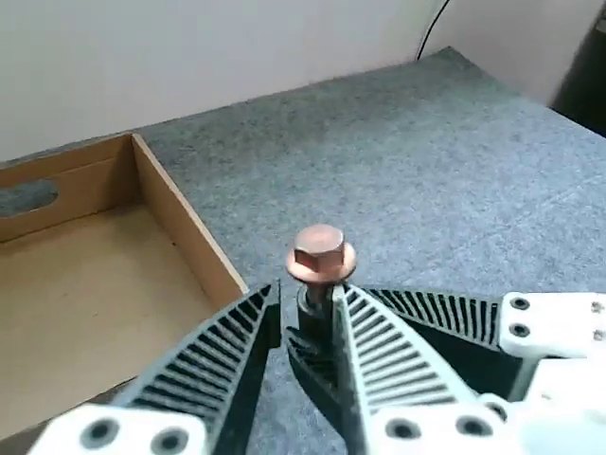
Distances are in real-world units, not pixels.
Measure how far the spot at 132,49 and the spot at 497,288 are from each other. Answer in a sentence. A string stretched from the spot at 132,49 to the spot at 497,288 would measure 38.7 cm.
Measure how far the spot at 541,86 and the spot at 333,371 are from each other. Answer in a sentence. A string stretched from the spot at 541,86 to the spot at 333,371 would measure 106.2 cm.
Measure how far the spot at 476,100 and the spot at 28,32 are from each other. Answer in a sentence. A string stretched from the spot at 476,100 to the spot at 28,32 would measure 51.7 cm.
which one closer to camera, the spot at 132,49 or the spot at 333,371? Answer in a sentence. For the spot at 132,49 versus the spot at 333,371, closer to the camera is the spot at 333,371.
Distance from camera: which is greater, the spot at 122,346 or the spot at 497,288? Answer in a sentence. Checking the spot at 122,346 against the spot at 497,288, the farther from the camera turns out to be the spot at 497,288.
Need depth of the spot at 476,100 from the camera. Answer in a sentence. The picture puts the spot at 476,100 at a depth of 58.4 cm.
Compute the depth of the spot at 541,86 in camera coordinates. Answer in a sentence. Along the camera's viewing axis, the spot at 541,86 is 97.0 cm out.
